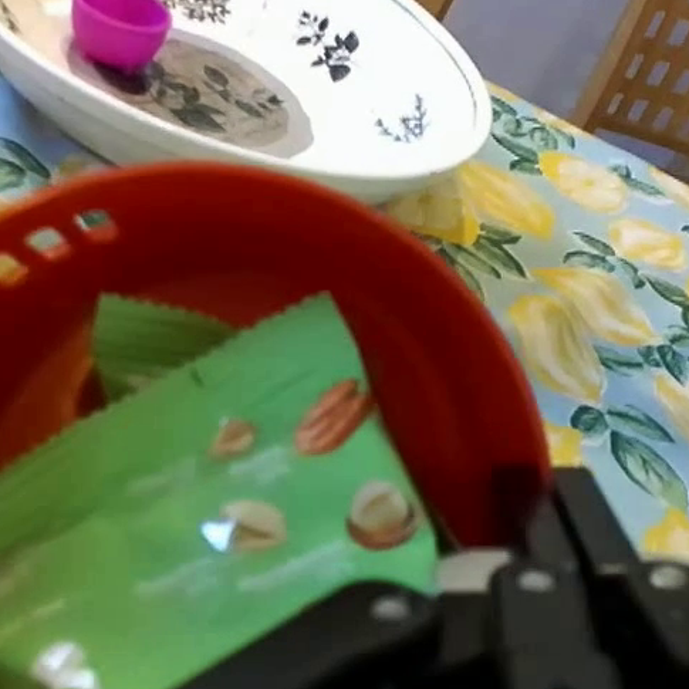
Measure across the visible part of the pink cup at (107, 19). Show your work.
Actual size ≈ 5.2 cm
Endpoints: (73, 2), (159, 45)
Size in the image = √((159 − 73)² + (45 − 2)²) = 96 px
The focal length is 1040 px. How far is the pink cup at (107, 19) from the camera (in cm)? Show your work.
Depth = focal length × actual size ÷ size in the image = 1040 × 5.2 ÷ 96 = 56.3 cm
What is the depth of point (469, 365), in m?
0.177
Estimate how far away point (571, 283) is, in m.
0.676
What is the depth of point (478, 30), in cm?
178.6
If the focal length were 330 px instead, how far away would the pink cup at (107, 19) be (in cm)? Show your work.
Depth = focal length × actual size ÷ size in the image = 330 × 5.2 ÷ 96 = 17.9 cm
